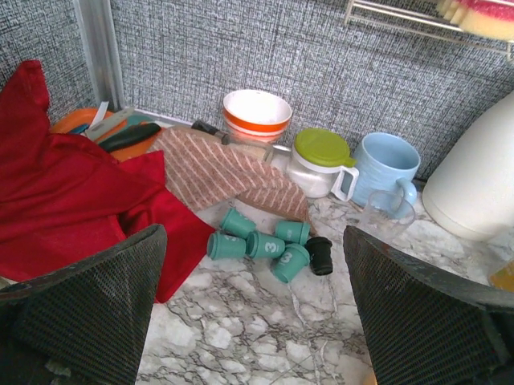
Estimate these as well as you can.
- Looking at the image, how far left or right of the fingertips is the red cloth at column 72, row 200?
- left by 9.1 in
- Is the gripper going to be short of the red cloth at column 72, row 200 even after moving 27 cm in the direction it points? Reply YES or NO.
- NO
